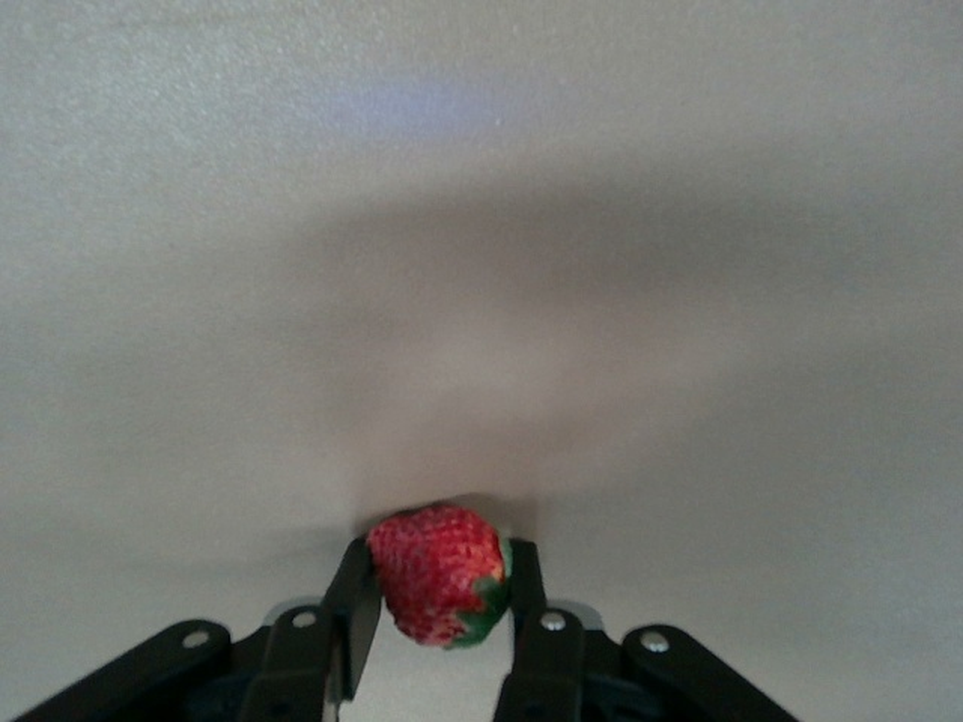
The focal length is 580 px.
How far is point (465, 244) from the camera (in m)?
0.130
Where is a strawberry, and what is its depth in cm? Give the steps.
Location: (443, 563)
Edges: (427, 506), (468, 646)
Size in pixels = sqrt((468 - 427)^2 + (646 - 506)^2) = 146 px
Actual size ≈ 3.5 cm
Depth = focal length * actual size / size in pixels = 580 * 3.5 / 146 = 13.9 cm
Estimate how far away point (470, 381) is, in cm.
14.0
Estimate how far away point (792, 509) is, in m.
0.153
